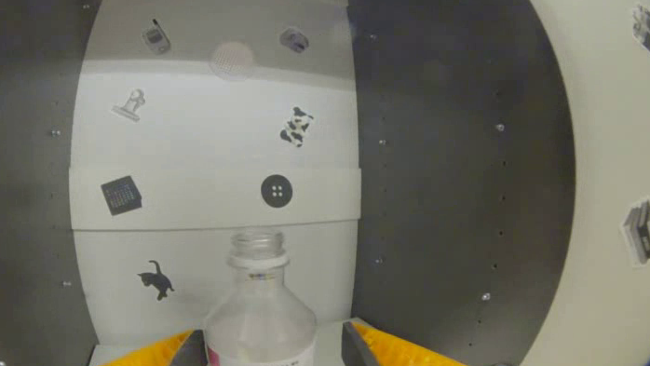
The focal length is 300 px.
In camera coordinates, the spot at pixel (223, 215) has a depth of 33.7 centimetres.
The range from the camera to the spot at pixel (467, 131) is 26.8 centimetres.
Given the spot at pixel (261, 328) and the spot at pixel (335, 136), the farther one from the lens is the spot at pixel (335, 136).
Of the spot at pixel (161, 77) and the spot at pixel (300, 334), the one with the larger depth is the spot at pixel (161, 77).
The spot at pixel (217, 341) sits 12.7 centimetres from the camera.
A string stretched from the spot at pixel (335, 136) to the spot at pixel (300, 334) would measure 32.1 centimetres.
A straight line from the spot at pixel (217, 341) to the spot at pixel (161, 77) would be 33.0 centimetres long.
